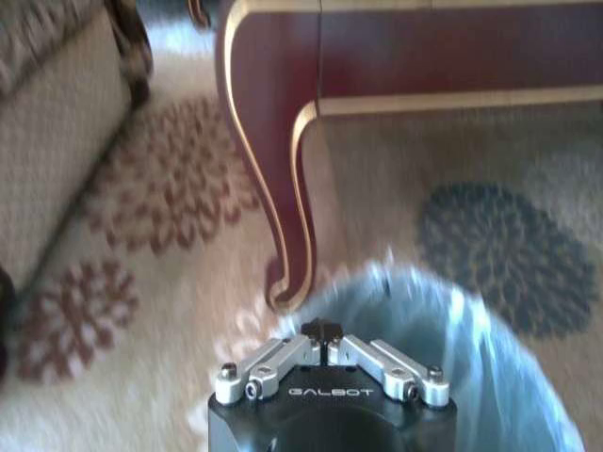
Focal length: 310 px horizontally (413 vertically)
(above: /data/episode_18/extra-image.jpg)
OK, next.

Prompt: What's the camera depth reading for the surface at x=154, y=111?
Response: 113.6 centimeters.

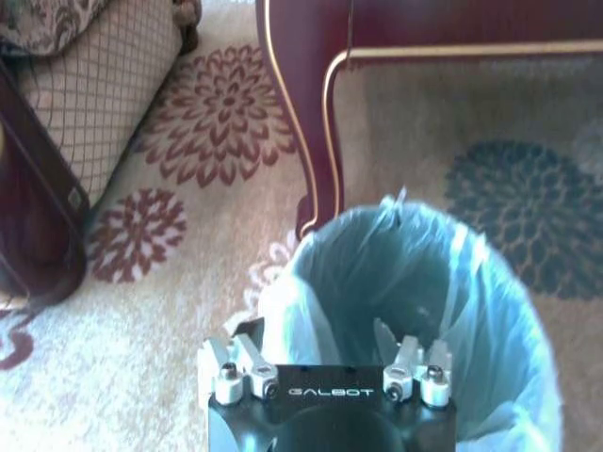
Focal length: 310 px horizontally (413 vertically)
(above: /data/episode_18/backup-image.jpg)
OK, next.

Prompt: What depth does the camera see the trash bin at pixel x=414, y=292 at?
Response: Approximately 41.9 centimeters.

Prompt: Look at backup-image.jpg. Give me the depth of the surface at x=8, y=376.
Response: 60.5 centimeters.

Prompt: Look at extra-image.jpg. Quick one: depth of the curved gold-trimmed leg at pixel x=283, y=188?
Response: Somewhere near 48.4 centimeters.

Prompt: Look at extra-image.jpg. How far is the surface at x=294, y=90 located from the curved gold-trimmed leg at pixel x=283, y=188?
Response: roughly 12.5 centimeters

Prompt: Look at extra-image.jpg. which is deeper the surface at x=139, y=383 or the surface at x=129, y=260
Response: The surface at x=129, y=260 is farther.

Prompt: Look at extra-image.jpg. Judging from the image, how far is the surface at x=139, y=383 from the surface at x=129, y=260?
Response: roughly 25.8 centimeters

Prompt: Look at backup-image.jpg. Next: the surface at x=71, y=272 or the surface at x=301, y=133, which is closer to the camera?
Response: Pretty sure it's the surface at x=301, y=133.

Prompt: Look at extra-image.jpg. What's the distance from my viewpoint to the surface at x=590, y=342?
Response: 60.4 centimeters from the camera.

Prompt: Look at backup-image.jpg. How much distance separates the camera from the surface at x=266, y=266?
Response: I'd say 70.4 centimeters.

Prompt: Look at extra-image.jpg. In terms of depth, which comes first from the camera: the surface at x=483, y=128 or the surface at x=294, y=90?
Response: the surface at x=294, y=90

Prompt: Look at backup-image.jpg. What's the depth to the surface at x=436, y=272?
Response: Its depth is about 38.9 centimeters.

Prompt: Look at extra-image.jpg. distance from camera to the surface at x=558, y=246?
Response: I'd say 73.6 centimeters.

